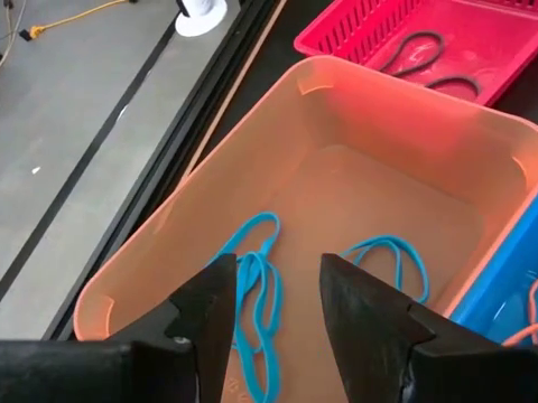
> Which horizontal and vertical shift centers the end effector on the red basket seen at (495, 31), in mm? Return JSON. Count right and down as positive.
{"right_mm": 156, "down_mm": -83}
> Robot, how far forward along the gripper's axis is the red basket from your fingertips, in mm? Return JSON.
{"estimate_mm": 172}
